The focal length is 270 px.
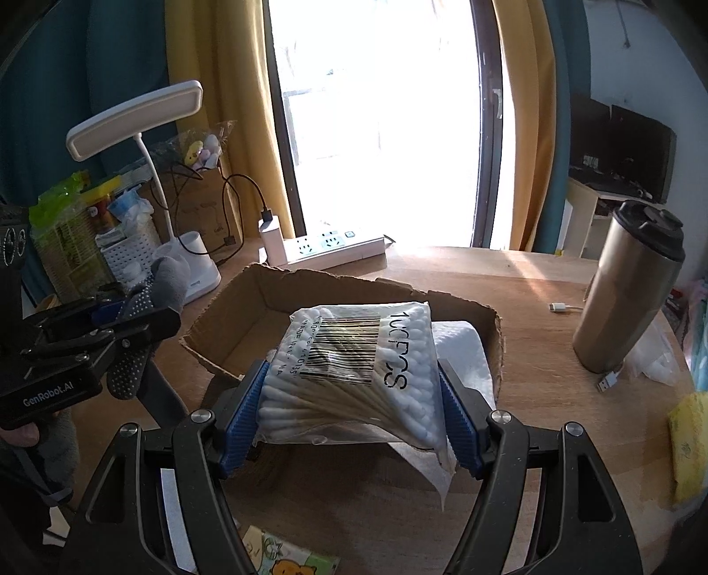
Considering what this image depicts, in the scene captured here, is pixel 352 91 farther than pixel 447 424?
Yes

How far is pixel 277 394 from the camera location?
0.095 meters

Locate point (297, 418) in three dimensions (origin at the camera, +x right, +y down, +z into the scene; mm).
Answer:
(-19, 47, 90)

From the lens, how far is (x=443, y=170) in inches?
42.23

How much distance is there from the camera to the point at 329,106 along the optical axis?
957 mm

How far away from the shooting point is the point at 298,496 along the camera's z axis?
0.160 meters

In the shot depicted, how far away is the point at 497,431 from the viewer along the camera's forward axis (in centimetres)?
6.5

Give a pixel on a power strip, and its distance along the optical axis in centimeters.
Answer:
[332,243], 39.5 centimeters

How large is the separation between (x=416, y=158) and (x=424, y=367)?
1.163 m

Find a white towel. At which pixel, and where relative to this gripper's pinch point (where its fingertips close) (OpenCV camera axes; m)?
(465, 354), offset (0.075, 0.007, 0.038)

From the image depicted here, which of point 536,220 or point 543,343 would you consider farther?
point 536,220

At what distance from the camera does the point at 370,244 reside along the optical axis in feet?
1.300

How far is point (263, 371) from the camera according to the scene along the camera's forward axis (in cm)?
10.3

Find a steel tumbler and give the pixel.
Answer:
(629,292)

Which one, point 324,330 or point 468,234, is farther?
point 468,234

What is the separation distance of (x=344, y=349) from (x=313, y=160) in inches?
46.35

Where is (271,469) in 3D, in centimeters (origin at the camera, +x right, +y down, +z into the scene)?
(-6.3, 14.5, 17.8)

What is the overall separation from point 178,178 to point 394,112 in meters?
0.946

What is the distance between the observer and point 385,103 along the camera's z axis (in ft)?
3.058

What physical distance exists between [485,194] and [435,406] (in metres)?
1.209

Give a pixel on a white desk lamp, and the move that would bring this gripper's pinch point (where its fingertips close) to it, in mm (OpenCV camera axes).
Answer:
(195, 266), offset (-249, -74, 257)

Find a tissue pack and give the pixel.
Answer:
(288, 553)
